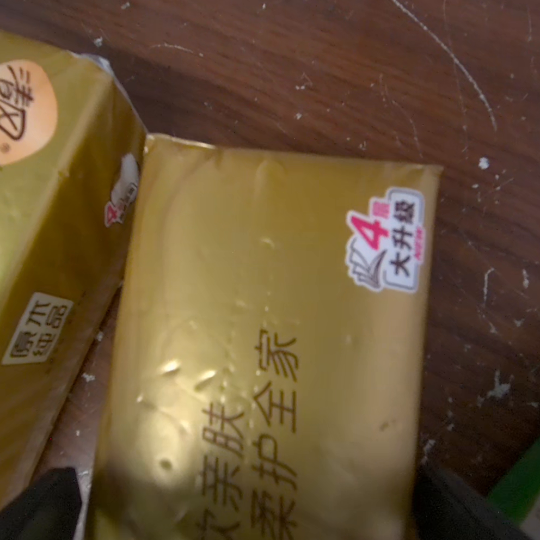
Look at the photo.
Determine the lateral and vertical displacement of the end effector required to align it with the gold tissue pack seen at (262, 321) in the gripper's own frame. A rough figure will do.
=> right 1 centimetre and up 4 centimetres
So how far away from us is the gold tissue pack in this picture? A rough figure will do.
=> 9 centimetres
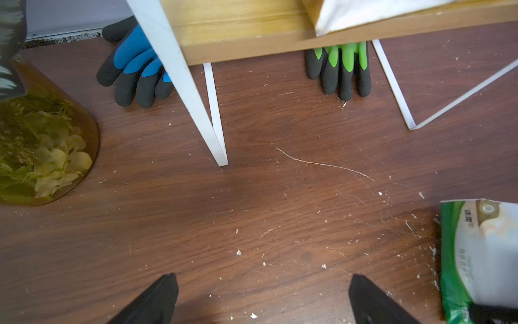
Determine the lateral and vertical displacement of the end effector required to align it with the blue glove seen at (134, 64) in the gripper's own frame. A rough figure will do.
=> left 17 centimetres and up 10 centimetres
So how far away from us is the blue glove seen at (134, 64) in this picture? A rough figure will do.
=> 25 centimetres
